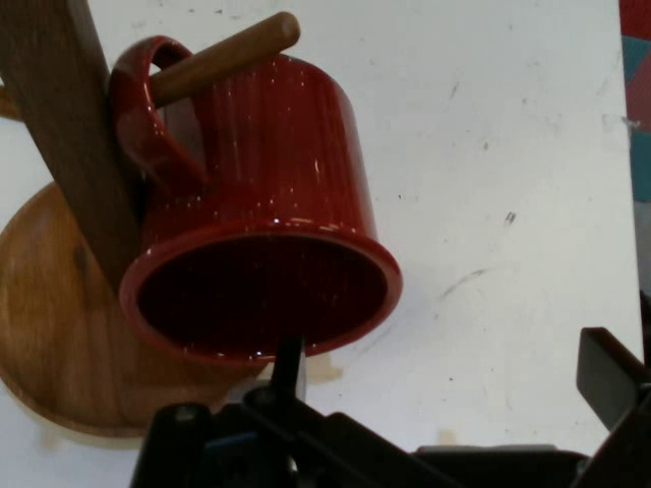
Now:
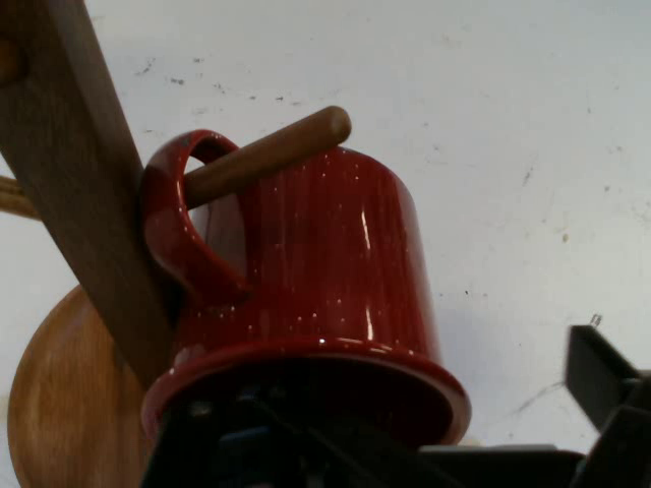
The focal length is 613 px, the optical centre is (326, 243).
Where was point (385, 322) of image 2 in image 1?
[331, 207]
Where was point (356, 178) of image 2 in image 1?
[302, 83]
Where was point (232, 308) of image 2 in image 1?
[198, 198]
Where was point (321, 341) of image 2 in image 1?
[279, 221]
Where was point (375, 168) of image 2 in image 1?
[318, 74]
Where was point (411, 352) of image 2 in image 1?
[353, 230]
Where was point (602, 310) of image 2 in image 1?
[516, 209]
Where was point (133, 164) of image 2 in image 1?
[103, 68]
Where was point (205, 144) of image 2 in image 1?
[164, 50]
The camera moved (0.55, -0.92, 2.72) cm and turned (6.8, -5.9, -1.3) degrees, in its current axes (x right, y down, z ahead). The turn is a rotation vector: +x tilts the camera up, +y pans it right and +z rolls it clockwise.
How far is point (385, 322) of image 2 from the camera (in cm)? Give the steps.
In image 1: (331, 207)
Lens distortion: small
Without the rotation = (331, 207) rotated by (-6.8, 5.9, 1.3) degrees = (394, 281)
Shift in y = 281 − 322 = -41 px
Pixels from centre = 281 − 243 = 38 px
Depth = (focal length × move down − pixels from centre × move ahead) ÷ shift = (613 × (-0.92) − 38 × 2.72) ÷ (-41) = (-563.96 − 103.36) ÷ (-41) = -667.32 ÷ (-41) = 16.3 cm
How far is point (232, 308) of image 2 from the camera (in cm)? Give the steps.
In image 1: (198, 198)
Lens distortion: small
Without the rotation = (198, 198) rotated by (-6.8, 5.9, 1.3) degrees = (263, 269)
Shift in y = 269 − 308 = -39 px
Pixels from centre = 269 − 243 = 26 px
Depth = (focal length × move down − pixels from centre × move ahead) ÷ shift = (613 × (-0.92) − 26 × 2.72) ÷ (-39) = (-563.96 − 70.72) ÷ (-39) = -634.68 ÷ (-39) = 16.3 cm
